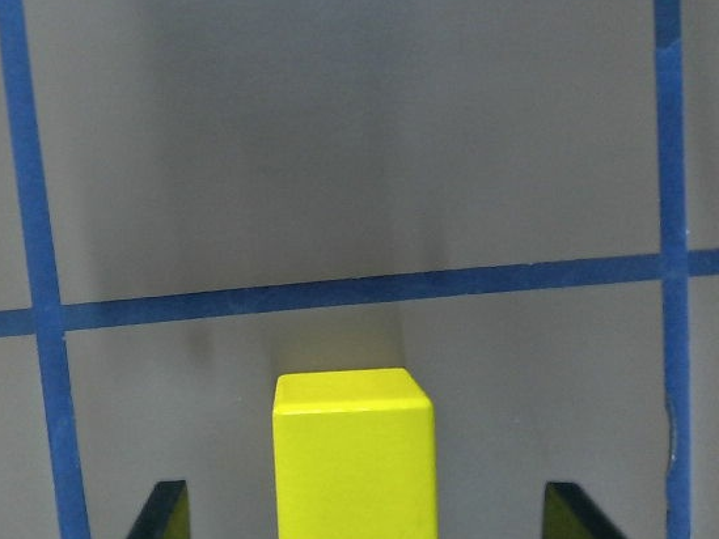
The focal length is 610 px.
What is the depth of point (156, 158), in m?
0.223
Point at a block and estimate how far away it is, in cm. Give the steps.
Position in the image: (354, 429)
Edges: (276, 466), (434, 457)
Size in the image = sqrt((434 - 276)^2 + (466 - 457)^2) = 158 px
Physical size ≈ 4.9 cm
Distance = focal length * physical size / size in the image = 610 * 4.9 / 158 = 18.9 cm
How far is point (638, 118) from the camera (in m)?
0.224
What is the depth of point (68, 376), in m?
0.230
